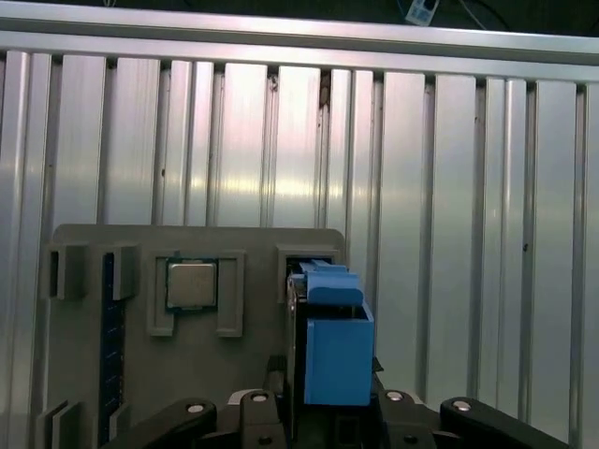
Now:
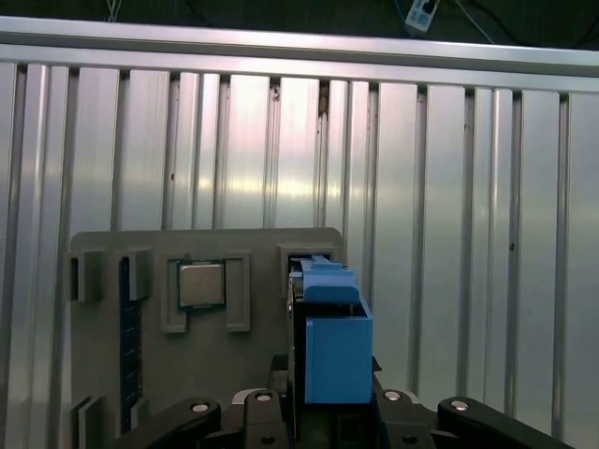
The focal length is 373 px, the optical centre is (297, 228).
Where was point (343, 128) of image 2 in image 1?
[346, 121]
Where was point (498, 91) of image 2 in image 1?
[511, 81]
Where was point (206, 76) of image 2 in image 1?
[199, 64]
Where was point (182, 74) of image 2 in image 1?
[174, 62]
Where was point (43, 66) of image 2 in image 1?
[24, 54]
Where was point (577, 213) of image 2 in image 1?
[594, 213]
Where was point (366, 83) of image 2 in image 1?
[370, 73]
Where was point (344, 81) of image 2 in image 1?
[347, 71]
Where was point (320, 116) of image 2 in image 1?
[321, 108]
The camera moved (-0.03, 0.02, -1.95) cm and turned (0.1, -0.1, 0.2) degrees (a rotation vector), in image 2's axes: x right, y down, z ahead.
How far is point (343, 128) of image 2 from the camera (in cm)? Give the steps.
Match in image 1: (346, 121)
Lens distortion: small
Without the rotation = (346, 121) rotated by (-0.1, 0.1, -0.2) degrees = (346, 122)
Parallax in y = 122 − 128 = -6 px, too small to triangulate
Depth by eye ≈ 30.0 cm
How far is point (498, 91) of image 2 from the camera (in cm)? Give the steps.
Match in image 1: (511, 81)
Lens distortion: small
Without the rotation = (511, 81) rotated by (-0.1, 0.1, -0.2) degrees = (511, 81)
Parallax in x = 511 − 498 = 13 px
Pixels from centre = 511 − 297 = 214 px
Depth = (focal length × move right − pixels from centre × move ahead) ÷ parallax = (373 × (-0.03) − 214 × (-1.95)) ÷ 13 = (-11.19 − (-417.3)) ÷ 13 = 406.11 ÷ 13 = 31.2 cm
